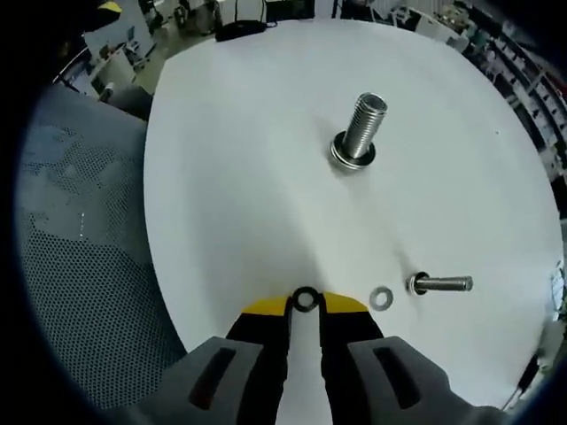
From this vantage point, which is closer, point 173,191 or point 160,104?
point 173,191

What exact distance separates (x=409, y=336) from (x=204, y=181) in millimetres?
223

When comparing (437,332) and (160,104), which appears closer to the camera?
(437,332)

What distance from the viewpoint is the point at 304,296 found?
123mm

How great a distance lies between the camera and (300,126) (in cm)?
16.5

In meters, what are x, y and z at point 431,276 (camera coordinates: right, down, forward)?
(0.117, 0.056, 0.125)

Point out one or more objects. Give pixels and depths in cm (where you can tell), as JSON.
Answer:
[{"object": "small bolt", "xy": [440, 284], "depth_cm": 8.6}, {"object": "small dark washer", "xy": [306, 298], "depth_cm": 12.2}, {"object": "big threaded stud", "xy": [361, 122], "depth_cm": 10.3}, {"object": "loose washer", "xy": [381, 297], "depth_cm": 12.2}, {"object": "grey mesh chair", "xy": [71, 266]}, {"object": "white table", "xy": [239, 177], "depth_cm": 14.9}]

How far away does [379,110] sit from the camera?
9.0 cm

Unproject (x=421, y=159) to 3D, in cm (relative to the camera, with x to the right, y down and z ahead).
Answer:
(12.8, -5.5, 15.7)

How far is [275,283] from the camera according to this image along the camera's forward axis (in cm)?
12.6

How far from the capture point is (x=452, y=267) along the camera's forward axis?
12.6 centimetres

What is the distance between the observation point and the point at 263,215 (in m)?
0.140

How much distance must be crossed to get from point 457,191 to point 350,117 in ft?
0.472

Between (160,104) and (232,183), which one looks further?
(160,104)

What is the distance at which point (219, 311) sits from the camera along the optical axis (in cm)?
11.8

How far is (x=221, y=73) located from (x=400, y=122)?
0.248 metres

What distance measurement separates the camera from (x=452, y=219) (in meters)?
0.140

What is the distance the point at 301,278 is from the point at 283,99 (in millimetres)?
177
